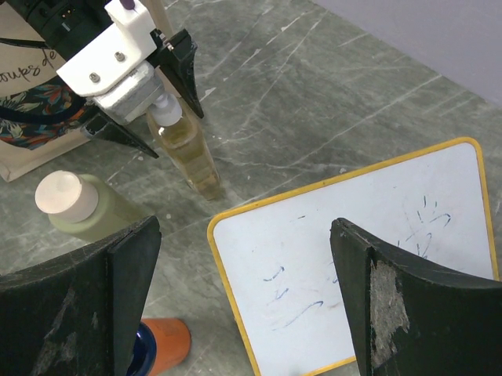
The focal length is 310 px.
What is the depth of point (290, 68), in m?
0.542
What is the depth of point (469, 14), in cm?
42.7
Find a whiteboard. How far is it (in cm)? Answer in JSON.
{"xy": [420, 200], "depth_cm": 32.4}
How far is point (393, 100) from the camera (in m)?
0.504
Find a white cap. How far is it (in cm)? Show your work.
Pixel: (65, 196)
Opposite edges: (57, 216), (77, 175)
Apparent size = sqrt((77 - 57)**2 + (216 - 175)**2) = 46 px
True size ~ 4.5 cm
Depth = focal length * true size / apparent size = 310 * 4.5 / 46 = 30.3 cm
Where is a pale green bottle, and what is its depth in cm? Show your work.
Pixel: (84, 207)
Opposite edges: (68, 234), (105, 182)
Apparent size = sqrt((105 - 68)**2 + (234 - 182)**2) = 64 px
True size ~ 6.6 cm
Depth = focal length * true size / apparent size = 310 * 6.6 / 64 = 32.0 cm
